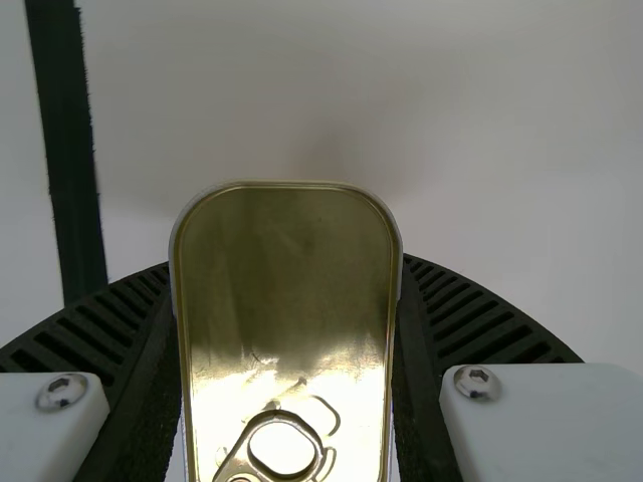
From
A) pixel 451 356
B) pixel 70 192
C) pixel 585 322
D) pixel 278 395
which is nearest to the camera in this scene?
pixel 451 356

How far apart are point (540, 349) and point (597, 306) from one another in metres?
0.145

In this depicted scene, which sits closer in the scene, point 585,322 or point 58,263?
point 58,263

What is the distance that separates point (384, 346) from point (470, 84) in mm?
128

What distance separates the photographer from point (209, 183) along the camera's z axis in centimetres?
16.5

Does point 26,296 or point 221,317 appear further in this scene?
point 26,296

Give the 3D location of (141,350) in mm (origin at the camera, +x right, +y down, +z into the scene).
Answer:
(-37, 22, 79)

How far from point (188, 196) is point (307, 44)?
0.080 m

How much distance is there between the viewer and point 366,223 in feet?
0.311

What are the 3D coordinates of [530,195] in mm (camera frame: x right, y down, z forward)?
(95, -21, 179)

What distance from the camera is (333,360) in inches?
3.83

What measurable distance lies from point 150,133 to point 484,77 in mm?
144

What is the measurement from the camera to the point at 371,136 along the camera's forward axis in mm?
169

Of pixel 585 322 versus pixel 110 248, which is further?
pixel 585 322

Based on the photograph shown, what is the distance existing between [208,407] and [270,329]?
0.025m

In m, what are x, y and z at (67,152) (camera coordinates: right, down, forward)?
(-0.103, -0.036, 0.159)

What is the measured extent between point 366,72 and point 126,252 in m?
0.126

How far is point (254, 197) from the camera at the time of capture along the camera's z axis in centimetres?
9.2

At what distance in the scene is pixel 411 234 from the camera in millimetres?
176

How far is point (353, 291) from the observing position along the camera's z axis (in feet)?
0.316

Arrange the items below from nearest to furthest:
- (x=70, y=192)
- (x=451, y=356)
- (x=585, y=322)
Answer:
(x=451, y=356), (x=70, y=192), (x=585, y=322)

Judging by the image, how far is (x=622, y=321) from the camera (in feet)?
0.627

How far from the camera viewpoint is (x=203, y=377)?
9.5 centimetres
